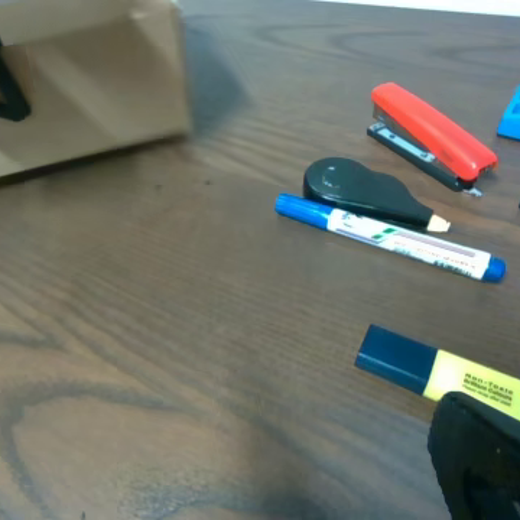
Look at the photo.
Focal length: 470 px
fingertips—the yellow highlighter distance?

16 centimetres

Left/right offset of the blue pen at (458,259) with respect to the end effector?

Right: 14 centimetres

sideways move needed to align with the red stapler?

Right: 14 centimetres

What vertical jog, in the gripper's frame, puts the fingertips in line with the red stapler?

Up: 2 centimetres

